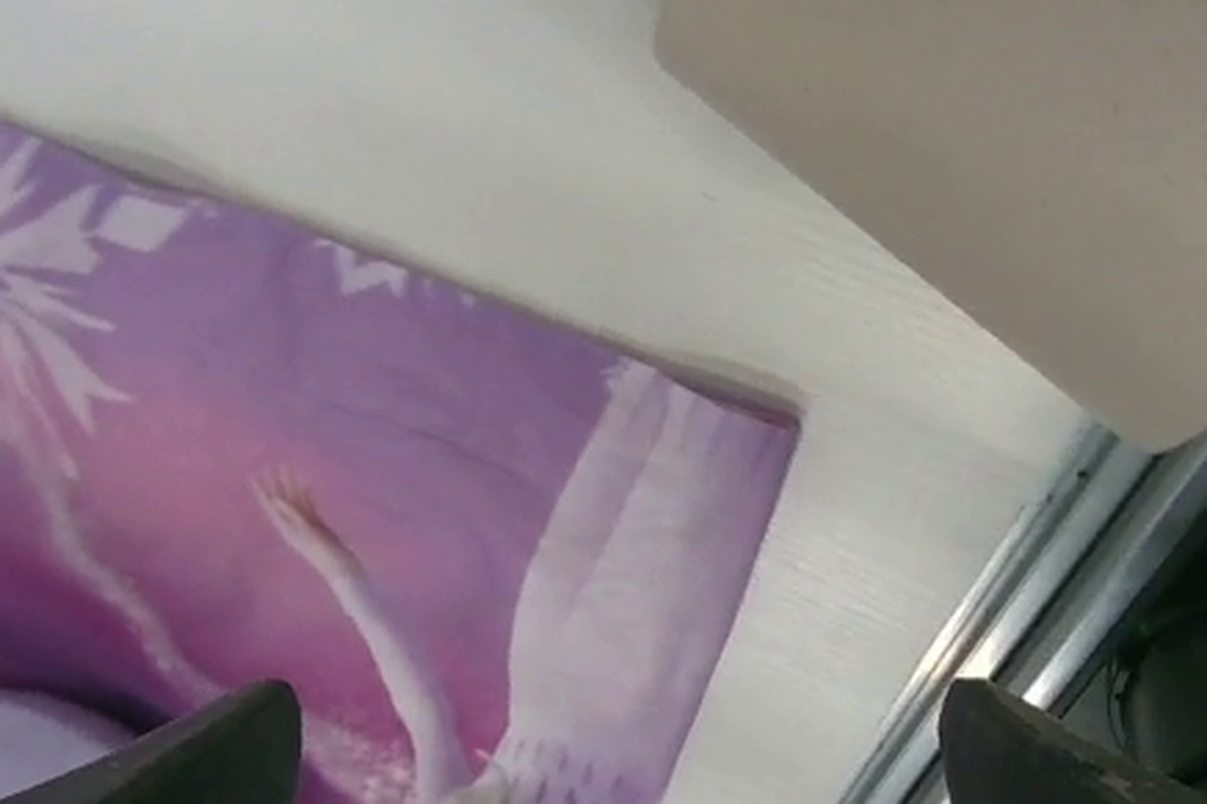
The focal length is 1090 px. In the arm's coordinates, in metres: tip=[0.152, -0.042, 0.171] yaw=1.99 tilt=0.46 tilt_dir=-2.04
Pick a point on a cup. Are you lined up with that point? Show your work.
Cup: at (1086, 114)
Spot straight below the gripper: (804, 325)
Error right in the picture ≈ 0.053 m
Error up in the picture ≈ 0.065 m
Picture right, in the arm's axes = (cos(yaw), sin(yaw)) = (cos(1.99), sin(1.99)) = (-0.407, 0.913)
Picture up, in the arm's axes = (-sin(yaw), cos(yaw)) = (-0.913, -0.407)
Move = error right × picture right + error up × picture up = 0.053 × (-0.407, 0.913) + 0.065 × (-0.913, -0.407) = (-0.081, 0.022) m
Goal = tip + move = (0.152, -0.042) + (-0.081, 0.022) = (0.071, -0.020) m
Distance to move = √((-0.081)² + 0.022²) = 0.084 m
Lined up (within 0.02 m)? 0.084 ≥ 0.02, so no
